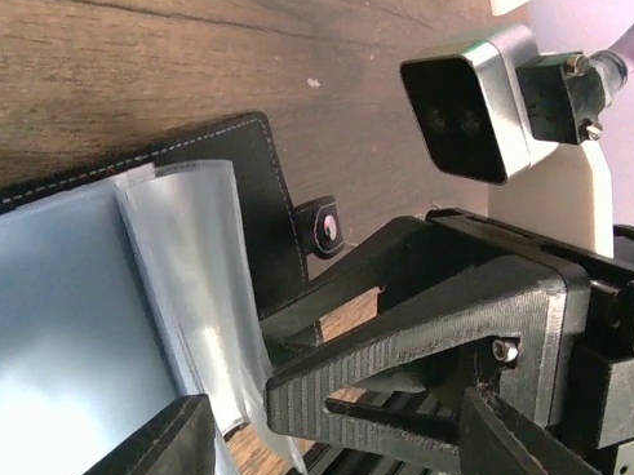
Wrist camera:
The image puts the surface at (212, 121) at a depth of 0.176 metres.
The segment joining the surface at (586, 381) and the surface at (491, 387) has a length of 0.025 metres.
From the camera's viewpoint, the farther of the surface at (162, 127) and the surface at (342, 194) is the surface at (342, 194).
